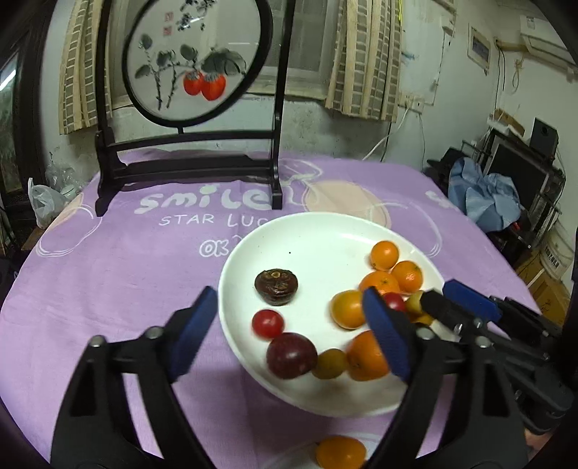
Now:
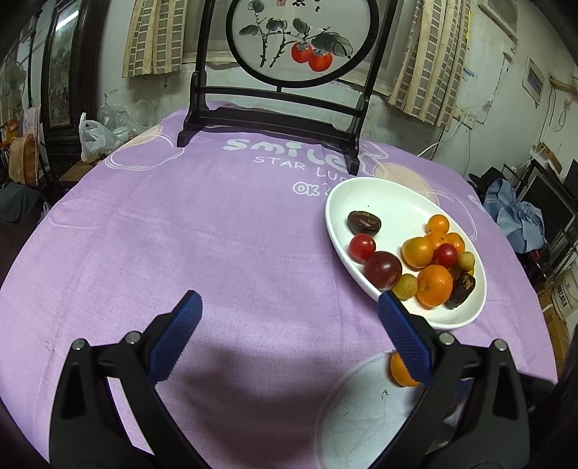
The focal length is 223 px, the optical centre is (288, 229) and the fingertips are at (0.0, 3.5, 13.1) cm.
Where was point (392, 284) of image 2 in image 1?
[307, 371]
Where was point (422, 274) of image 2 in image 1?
[351, 347]
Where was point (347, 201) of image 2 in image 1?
[260, 255]
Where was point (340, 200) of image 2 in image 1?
[249, 257]
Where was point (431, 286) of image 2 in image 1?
[363, 363]
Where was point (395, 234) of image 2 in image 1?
[328, 279]
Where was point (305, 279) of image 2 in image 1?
[208, 370]
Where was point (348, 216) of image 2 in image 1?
[255, 281]
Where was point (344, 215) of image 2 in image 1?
[253, 278]
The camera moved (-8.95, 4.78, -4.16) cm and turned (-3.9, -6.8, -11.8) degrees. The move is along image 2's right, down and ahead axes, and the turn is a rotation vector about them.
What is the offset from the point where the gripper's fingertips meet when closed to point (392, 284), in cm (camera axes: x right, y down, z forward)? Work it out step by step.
Same point in image 1: (307, 371)
Lens distortion: too large to triangulate
Depth by eye: about 19.2 cm
Right of the camera: about 9.9 cm
Down from the camera: about 5.4 cm
From the fingertips = (right, down, depth) - fingertips = (9.9, 5.4, 19.2) - (0.0, 3.5, 13.1) = (9.9, 1.9, 6.1) cm
Is that point where the fingertips would close? no
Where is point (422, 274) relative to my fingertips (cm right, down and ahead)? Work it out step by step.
Same point in image 1: (351, 347)
Lens distortion: too large to triangulate
Depth by eye: about 19.9 cm
Right of the camera: about 14.0 cm
Down from the camera: about 4.7 cm
From the fingertips = (right, down, depth) - fingertips = (14.0, 4.7, 19.9) - (0.0, 3.5, 13.1) = (14.0, 1.2, 6.8) cm
Is that point where the fingertips would close? no
